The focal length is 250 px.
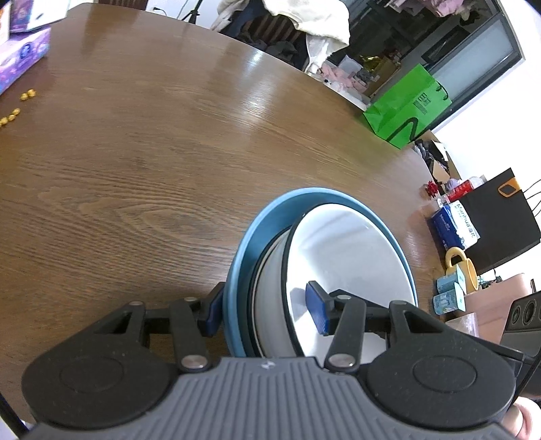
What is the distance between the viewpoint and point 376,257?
0.162 m

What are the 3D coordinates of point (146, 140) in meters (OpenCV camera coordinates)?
(-0.151, -0.105, 0.273)

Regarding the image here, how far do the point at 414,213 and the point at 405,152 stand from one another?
335 millimetres

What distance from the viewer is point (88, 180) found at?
0.213 m

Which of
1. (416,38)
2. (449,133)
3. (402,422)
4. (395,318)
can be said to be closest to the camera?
(402,422)

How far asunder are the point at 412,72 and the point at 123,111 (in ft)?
2.497

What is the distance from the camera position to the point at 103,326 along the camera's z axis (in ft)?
0.230

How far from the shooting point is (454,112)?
208.3 centimetres

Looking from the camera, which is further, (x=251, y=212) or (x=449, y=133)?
(x=449, y=133)

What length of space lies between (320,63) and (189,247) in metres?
1.425

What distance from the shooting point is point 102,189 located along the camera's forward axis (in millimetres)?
220

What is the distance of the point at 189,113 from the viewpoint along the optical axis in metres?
0.329

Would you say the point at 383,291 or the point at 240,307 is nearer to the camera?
the point at 240,307

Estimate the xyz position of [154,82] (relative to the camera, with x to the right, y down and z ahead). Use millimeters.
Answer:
(-179, -226, 321)

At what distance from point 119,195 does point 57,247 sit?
0.086 metres

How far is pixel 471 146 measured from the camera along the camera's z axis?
2133mm

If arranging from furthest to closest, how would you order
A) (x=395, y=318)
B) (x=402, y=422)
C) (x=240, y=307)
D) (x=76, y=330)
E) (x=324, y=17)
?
(x=324, y=17), (x=76, y=330), (x=240, y=307), (x=395, y=318), (x=402, y=422)

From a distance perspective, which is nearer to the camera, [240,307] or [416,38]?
[240,307]

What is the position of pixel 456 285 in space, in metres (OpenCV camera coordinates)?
(0.415, 0.131, 0.436)

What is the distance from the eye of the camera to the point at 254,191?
1.080ft

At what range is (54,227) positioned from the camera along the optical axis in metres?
0.176

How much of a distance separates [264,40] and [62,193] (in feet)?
4.404

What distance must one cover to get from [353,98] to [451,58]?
4.748ft
